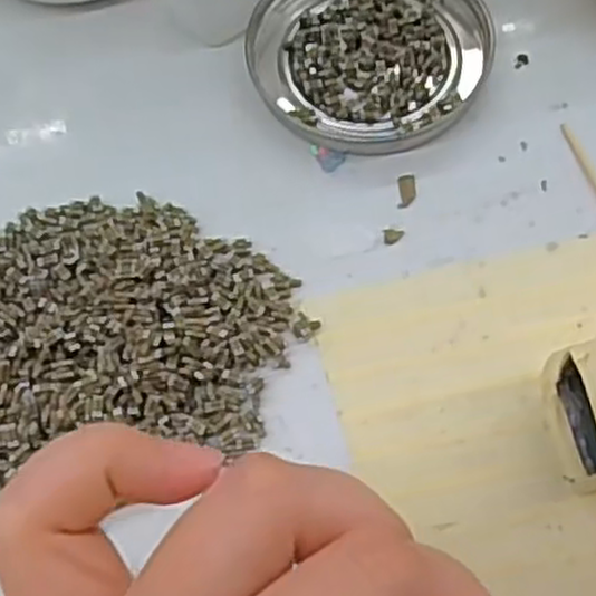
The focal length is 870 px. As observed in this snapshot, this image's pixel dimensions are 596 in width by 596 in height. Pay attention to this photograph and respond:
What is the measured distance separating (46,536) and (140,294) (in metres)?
0.12

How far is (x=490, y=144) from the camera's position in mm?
272

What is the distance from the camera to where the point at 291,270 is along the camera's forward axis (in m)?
0.26

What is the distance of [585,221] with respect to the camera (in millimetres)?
258

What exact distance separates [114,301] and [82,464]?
110 mm

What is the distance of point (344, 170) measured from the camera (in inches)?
10.73

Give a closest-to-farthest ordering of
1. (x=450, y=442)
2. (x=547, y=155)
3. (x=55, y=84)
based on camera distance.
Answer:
1. (x=450, y=442)
2. (x=547, y=155)
3. (x=55, y=84)

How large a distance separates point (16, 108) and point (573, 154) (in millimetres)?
184

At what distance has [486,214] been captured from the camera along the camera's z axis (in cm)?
26.2

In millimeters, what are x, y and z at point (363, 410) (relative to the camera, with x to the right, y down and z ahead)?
(18, 30, 240)

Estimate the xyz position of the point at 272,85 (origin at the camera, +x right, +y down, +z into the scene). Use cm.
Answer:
(-0.8, -6.9, 28.3)

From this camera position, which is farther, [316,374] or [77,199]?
[77,199]

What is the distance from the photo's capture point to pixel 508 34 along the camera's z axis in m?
0.29

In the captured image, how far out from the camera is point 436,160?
27.1 cm

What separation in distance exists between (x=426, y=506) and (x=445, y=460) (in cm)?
1.3

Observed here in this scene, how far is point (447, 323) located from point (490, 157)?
0.06 metres

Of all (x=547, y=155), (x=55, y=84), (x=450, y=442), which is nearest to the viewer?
(x=450, y=442)

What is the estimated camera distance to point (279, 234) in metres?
0.27

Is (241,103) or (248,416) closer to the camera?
(248,416)

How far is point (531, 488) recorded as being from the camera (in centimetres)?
22.9

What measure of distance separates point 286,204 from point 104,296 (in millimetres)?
61

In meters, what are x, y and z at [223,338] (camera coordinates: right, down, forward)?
(-0.020, 0.011, 0.244)

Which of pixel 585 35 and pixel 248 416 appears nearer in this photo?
pixel 248 416
